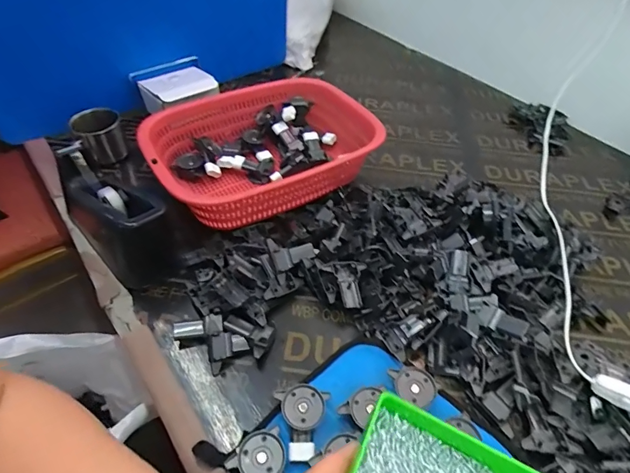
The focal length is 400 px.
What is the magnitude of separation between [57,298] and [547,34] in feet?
4.987

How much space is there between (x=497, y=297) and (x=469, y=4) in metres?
0.901

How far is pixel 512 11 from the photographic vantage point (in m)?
1.082

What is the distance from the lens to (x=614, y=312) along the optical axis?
527mm

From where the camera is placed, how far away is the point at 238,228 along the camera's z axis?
0.578 m

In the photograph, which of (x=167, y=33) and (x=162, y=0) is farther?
(x=167, y=33)

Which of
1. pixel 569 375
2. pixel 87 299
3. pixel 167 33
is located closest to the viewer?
pixel 569 375

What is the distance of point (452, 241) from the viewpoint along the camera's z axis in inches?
21.82

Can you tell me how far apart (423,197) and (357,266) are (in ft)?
0.700

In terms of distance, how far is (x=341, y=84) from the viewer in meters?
0.937

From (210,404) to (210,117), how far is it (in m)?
0.457

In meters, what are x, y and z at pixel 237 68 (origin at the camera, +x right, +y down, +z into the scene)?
(-0.184, -0.400, 0.951)

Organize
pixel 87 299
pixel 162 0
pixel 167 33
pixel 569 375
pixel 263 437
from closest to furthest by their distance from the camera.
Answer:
pixel 263 437 < pixel 569 375 < pixel 162 0 < pixel 167 33 < pixel 87 299

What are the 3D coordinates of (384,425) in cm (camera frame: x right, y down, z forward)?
(4.9, 13.4, 28.3)

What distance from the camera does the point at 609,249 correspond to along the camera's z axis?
1.962 feet

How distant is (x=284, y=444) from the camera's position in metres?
0.379

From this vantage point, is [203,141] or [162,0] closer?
[162,0]

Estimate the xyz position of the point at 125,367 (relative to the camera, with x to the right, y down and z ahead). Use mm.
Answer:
(-354, 244, 746)

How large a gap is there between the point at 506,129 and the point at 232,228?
1.998 ft

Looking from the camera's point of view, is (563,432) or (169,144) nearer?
(563,432)

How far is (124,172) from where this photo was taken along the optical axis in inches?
26.59

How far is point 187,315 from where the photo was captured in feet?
1.603

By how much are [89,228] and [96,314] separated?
0.632 metres
